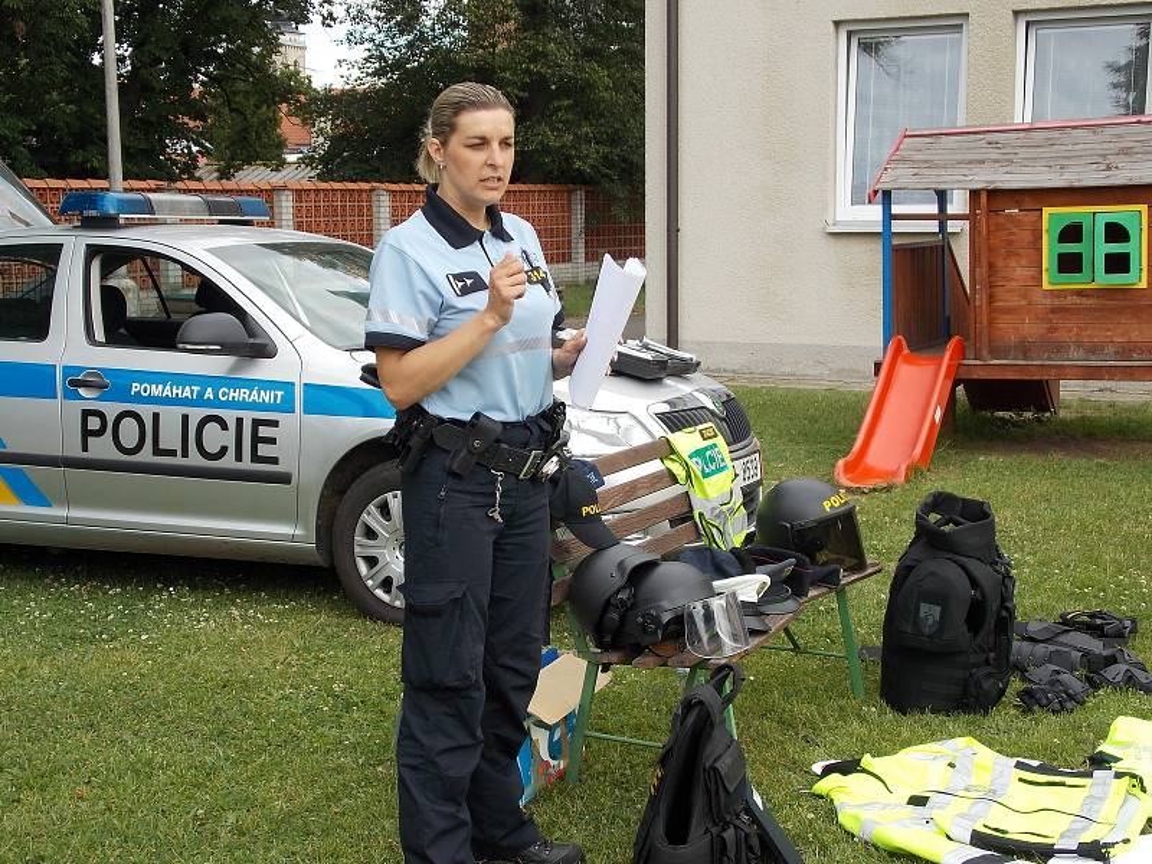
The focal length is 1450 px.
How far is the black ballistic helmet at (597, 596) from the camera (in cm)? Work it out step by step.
Endpoints: (638, 546), (583, 632)
Actual span ≈ 30.7 cm
Span in pixels = √((638 − 583)² + (632 − 546)²) = 102 px
Distance = focal length × actual span / span in pixels = 1450 × 30.7 / 102 = 436.4 cm
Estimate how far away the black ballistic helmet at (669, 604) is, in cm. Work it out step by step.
Endpoints: (629, 595), (714, 595)
Actual span ≈ 24.8 cm
Span in pixels = 714 − 629 = 85 px
Distance = focal length × actual span / span in pixels = 1450 × 24.8 / 85 = 423.1 cm
